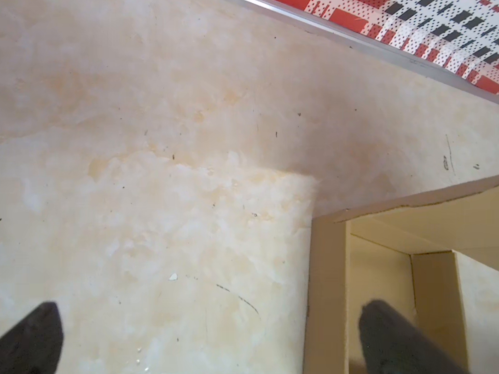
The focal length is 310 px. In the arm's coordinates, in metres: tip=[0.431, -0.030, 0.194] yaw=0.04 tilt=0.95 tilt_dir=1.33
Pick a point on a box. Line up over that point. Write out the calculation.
Box: pixel (367, 266)
Where the gripper would land: (124, 307)
Error right in the picture ≈ 0.263 m
Error up in the picture ≈ 0.036 m
Picture right, in the arm's axes = (cos(yaw), sin(yaw)) = (cos(0.04), sin(0.04)) = (0.999, 0.040)
Picture up, in the arm's axes = (-sin(yaw), cos(yaw)) = (-0.040, 0.999)
Move = error right · picture right + error up · picture up = 0.263 · (0.999, 0.040) + 0.036 · (-0.040, 0.999) = (0.261, 0.046) m
Goal = tip + move = (0.431, -0.030) + (0.261, 0.046) = (0.692, 0.016) m
Distance to move = √(0.261² + 0.046²) = 0.265 m
Lined up before the move (within 0.02 m)? 0.265 ≥ 0.02, so no
